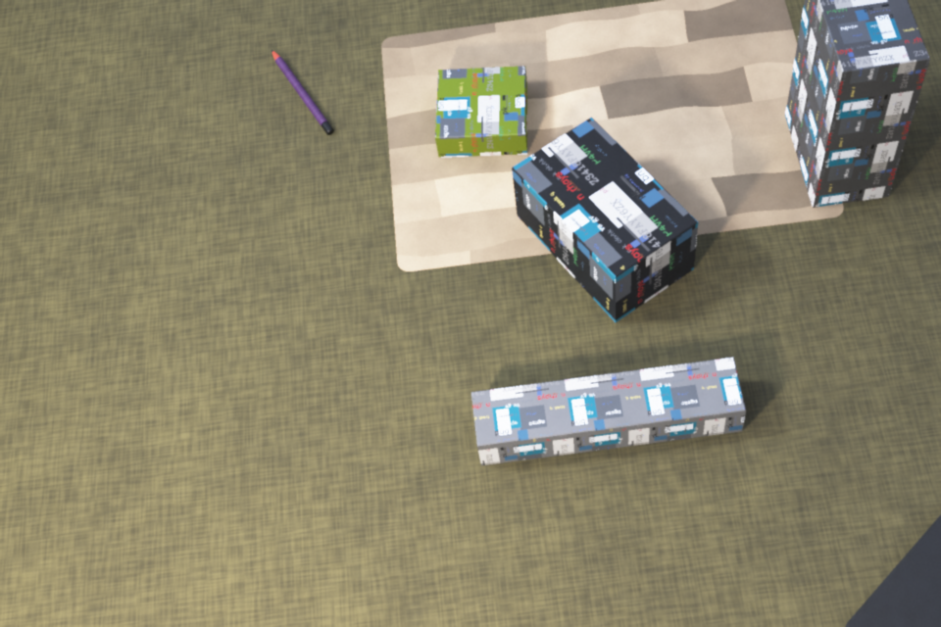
What's the camera's distance to the pen near (x=303, y=94)?
Answer:
about 117.7 cm
What's the camera's distance to the box near (x=854, y=96)?
Answer:
about 95.7 cm
What's the camera's distance to pixel (x=589, y=213)?
Answer:
about 101.1 cm
